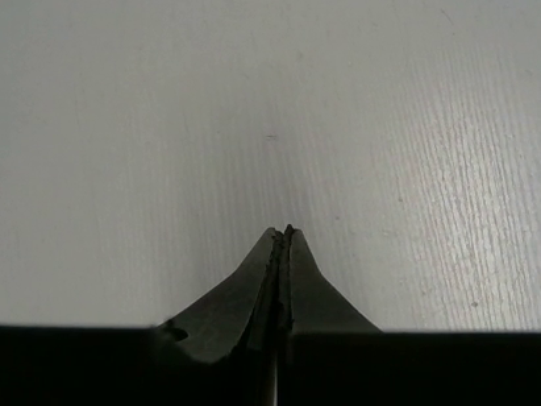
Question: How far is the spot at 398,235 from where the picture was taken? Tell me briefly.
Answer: Roughly 26.8 centimeters.

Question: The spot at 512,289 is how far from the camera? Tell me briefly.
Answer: Roughly 25.3 centimeters.

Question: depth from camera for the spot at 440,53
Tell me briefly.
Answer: The camera is 27.2 centimeters from the spot at 440,53.

